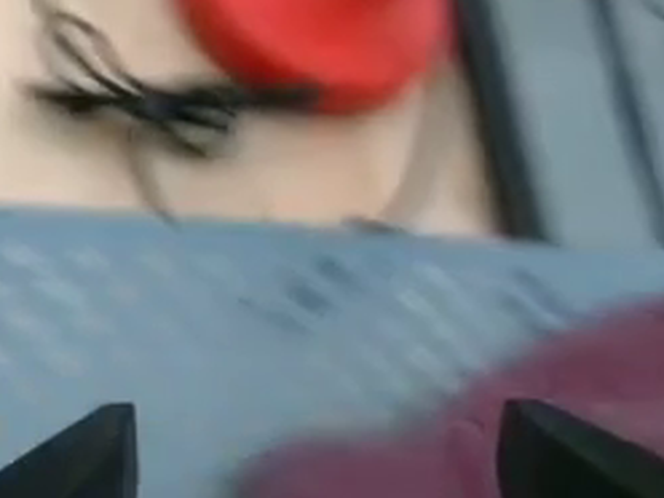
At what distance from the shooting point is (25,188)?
349mm

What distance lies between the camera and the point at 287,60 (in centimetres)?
40.4

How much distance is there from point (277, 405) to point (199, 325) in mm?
28

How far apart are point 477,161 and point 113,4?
0.665ft

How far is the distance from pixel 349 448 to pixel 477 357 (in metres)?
0.056

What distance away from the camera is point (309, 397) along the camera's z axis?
0.217 meters

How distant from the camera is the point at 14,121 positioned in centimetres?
36.0

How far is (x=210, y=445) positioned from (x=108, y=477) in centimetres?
11.9

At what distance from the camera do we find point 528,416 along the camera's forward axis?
3.98 inches

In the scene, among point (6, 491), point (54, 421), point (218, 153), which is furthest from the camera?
point (218, 153)

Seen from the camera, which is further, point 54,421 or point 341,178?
point 341,178

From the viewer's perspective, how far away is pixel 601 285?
0.911ft

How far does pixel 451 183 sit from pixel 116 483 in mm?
379

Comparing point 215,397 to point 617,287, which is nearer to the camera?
point 215,397

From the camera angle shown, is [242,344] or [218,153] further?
[218,153]

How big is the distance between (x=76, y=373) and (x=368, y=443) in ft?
0.235

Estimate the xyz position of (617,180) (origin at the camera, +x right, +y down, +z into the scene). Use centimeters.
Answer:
(55.1, -13.1, 177.2)

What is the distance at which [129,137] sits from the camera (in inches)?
14.90

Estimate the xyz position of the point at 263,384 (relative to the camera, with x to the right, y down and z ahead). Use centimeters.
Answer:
(-1.8, 3.4, 21.3)

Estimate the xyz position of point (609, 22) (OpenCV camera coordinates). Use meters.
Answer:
(0.591, -0.488, 1.971)

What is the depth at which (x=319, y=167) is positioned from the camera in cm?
41.9

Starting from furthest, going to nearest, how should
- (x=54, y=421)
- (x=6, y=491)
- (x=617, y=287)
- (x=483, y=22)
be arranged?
(x=483, y=22) > (x=617, y=287) > (x=54, y=421) > (x=6, y=491)

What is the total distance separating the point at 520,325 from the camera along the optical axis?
0.257m
